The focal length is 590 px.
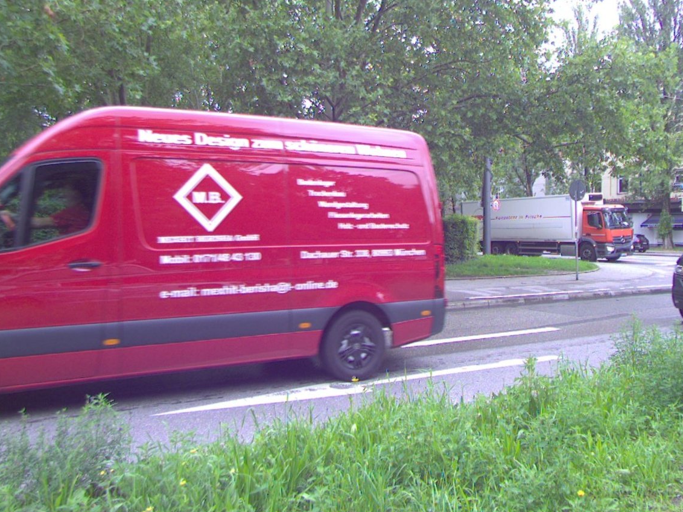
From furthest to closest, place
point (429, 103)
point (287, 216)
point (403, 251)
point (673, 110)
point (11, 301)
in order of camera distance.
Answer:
point (673, 110)
point (429, 103)
point (403, 251)
point (287, 216)
point (11, 301)

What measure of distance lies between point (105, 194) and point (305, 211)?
71.9 inches

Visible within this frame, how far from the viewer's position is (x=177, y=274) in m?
5.19

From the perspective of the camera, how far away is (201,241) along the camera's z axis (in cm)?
527

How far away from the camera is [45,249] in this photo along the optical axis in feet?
15.5

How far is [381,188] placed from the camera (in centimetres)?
618

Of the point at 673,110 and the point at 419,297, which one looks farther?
the point at 673,110

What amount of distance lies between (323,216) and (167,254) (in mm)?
1549

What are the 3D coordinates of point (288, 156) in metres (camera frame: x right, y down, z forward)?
(-0.52, -0.93, 5.75)

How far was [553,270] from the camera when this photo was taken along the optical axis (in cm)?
1927

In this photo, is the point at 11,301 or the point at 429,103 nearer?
the point at 11,301

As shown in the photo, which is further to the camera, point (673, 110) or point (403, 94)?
point (673, 110)

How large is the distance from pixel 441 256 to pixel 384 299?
0.81 m

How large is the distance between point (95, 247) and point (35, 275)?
476mm

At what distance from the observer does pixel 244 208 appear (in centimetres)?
547

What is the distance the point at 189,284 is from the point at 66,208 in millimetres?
1165

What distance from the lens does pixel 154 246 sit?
200 inches

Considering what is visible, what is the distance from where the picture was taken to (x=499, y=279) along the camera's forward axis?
16.2 m

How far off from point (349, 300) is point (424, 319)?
1.34 m

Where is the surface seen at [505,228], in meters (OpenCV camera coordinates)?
(10.32, -1.64, 37.32)

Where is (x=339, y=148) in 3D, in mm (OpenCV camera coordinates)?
(-27, -1053, 6018)

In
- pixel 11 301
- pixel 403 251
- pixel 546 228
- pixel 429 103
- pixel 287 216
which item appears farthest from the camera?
pixel 546 228

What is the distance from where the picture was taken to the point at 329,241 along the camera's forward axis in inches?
230
